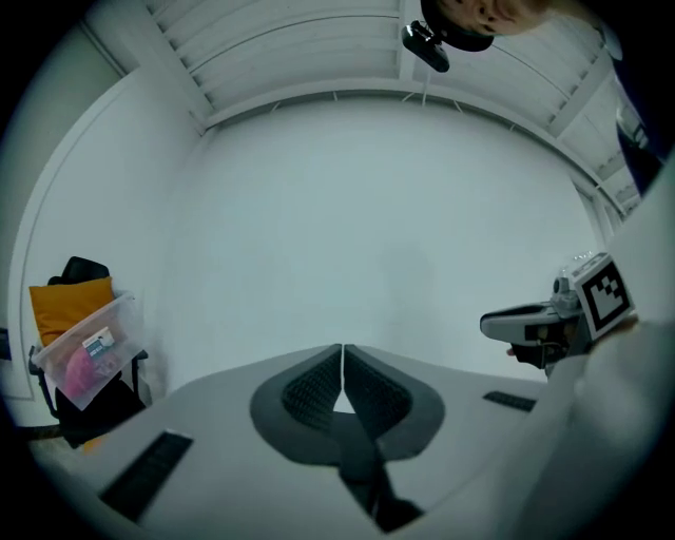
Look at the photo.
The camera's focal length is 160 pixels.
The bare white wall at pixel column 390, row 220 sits 0.67 metres from the camera.
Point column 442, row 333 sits 0.54 metres from the camera.
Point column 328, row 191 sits 0.74 metres from the camera.
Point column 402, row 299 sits 0.59 metres from the camera.
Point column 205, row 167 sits 0.93 metres from the camera.
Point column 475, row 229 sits 0.62 metres from the camera.
